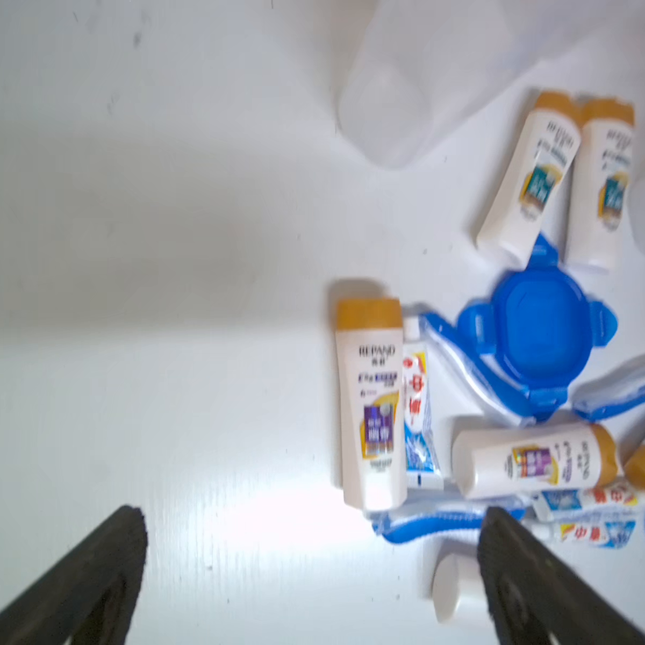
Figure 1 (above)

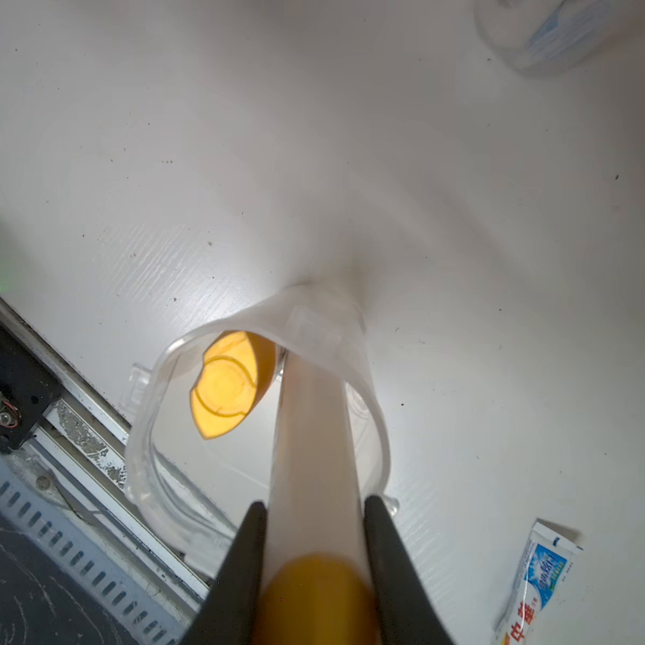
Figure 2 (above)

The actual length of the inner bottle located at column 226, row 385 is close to 38 millimeters.
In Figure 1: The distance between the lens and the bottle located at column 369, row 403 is 218 millimeters.
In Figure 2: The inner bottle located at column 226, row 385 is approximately 24 millimeters in width.
